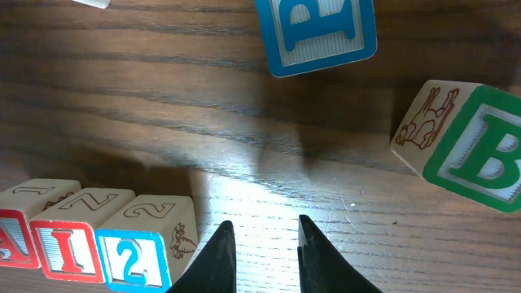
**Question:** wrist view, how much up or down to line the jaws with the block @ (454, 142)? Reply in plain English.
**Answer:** I'd say 41 millimetres up.

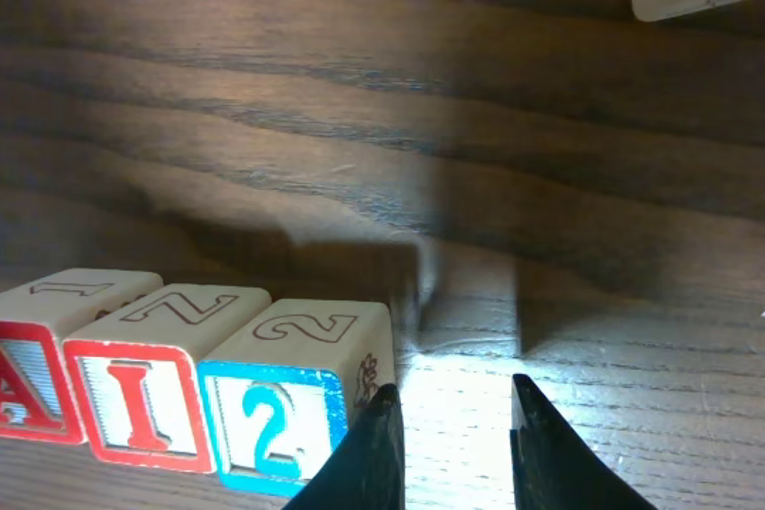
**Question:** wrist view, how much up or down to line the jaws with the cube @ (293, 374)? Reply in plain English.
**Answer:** I'd say 18 millimetres up.

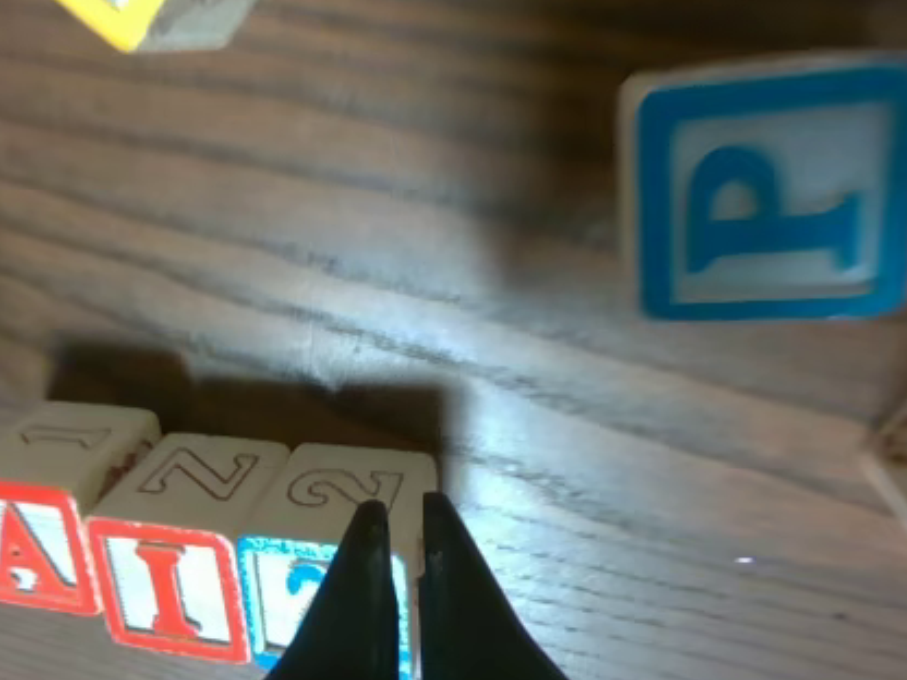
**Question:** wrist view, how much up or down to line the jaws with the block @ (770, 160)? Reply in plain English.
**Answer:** I'd say 52 millimetres up.

